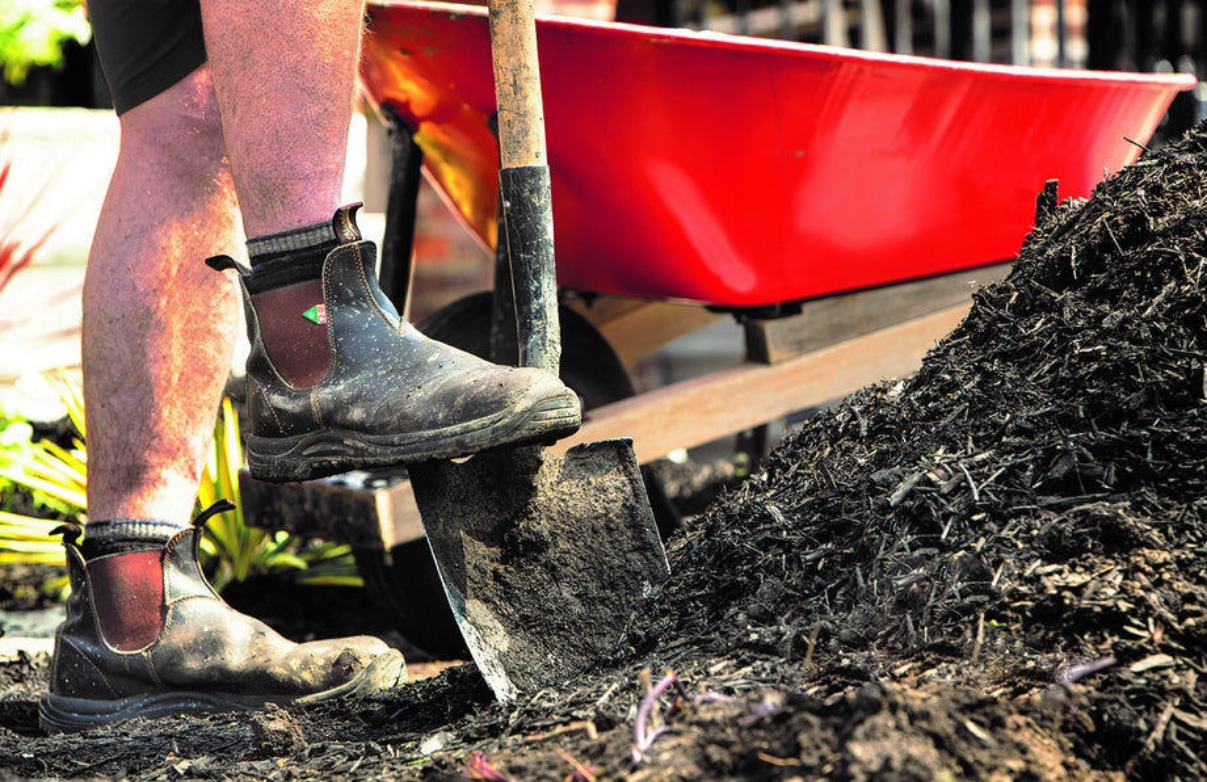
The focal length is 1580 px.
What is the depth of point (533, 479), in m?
1.241
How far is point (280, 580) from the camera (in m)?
1.997
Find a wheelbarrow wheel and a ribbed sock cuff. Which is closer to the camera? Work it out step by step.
Wheelbarrow wheel: pixel (415, 560), depth ~ 167.2 cm
Ribbed sock cuff: pixel (125, 535), depth ~ 129.9 cm
Depths: 129.9 < 167.2
Answer: ribbed sock cuff
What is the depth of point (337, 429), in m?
1.212
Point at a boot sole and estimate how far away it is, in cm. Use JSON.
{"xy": [204, 703], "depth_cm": 129.1}
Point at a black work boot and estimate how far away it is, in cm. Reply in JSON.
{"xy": [375, 379], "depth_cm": 120.6}
